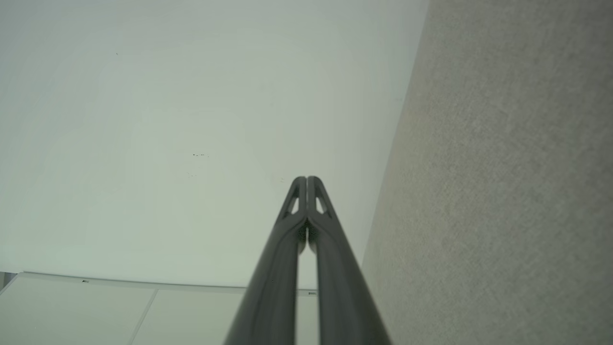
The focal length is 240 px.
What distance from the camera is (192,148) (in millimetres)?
704

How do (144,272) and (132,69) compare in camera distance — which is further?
(144,272)

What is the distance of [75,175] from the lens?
30.90 inches

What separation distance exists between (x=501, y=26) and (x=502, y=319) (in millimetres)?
220

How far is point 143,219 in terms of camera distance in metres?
0.899

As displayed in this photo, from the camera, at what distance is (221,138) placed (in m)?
0.679

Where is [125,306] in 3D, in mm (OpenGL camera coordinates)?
(-694, -528, -862)

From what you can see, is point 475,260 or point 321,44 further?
point 321,44

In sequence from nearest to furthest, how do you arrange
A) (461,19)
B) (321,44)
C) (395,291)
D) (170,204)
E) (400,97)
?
1. (461,19)
2. (395,291)
3. (321,44)
4. (400,97)
5. (170,204)

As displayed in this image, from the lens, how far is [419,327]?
0.284 metres

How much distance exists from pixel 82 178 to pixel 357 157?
947 mm

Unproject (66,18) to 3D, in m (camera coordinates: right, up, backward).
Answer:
(-0.565, 0.358, -0.511)

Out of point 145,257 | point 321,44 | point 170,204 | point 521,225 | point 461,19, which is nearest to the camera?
point 521,225

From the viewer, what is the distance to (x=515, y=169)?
157mm

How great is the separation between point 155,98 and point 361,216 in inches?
28.79

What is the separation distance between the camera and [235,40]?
1.732 feet

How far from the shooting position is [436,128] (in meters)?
0.261

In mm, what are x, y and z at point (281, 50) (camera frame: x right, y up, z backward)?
(-54, 275, -534)

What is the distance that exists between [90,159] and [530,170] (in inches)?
41.23

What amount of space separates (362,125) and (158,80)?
547 millimetres

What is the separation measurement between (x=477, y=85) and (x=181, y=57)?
0.610m

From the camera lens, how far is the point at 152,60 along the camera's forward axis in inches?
22.20
